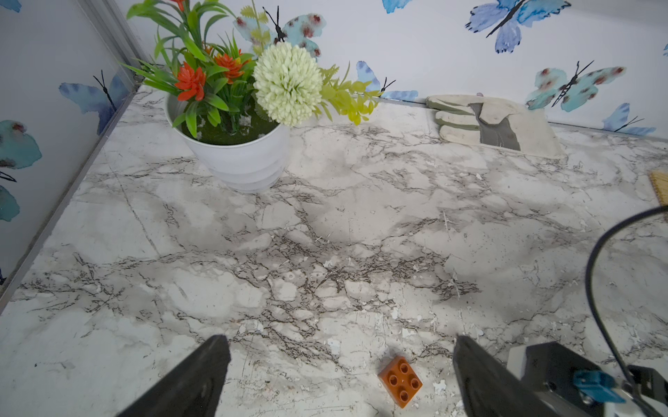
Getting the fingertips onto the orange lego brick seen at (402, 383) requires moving 6.7 centimeters to the right, 16.9 centimeters down and 7.9 centimeters forward.
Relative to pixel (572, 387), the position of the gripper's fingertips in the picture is higher.
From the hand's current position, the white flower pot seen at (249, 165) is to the left.
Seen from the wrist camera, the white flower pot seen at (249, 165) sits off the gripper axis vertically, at 1.4 centimeters up.
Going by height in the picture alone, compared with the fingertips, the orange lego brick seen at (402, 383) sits lower.
